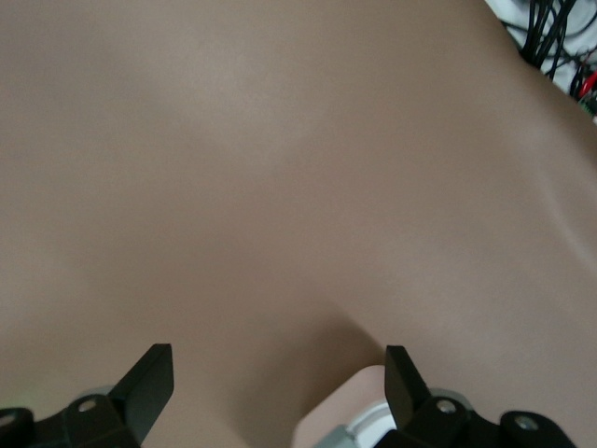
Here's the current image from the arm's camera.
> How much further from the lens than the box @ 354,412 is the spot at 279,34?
7.7 cm
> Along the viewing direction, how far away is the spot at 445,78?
49.7 cm
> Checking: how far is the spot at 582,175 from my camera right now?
50.9 cm
